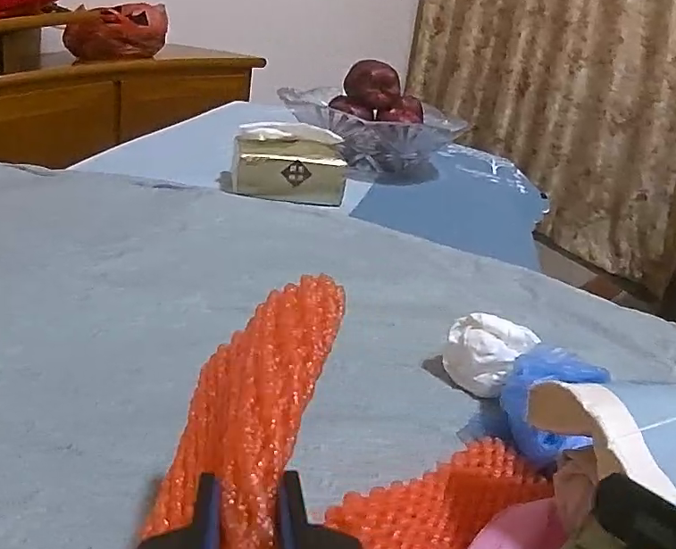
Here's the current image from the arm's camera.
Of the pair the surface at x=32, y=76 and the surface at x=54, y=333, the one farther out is the surface at x=32, y=76.
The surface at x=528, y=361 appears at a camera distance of 30.4 cm.
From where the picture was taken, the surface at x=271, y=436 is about 11.7 cm away.
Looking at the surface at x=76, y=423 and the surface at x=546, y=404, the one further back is the surface at x=76, y=423.
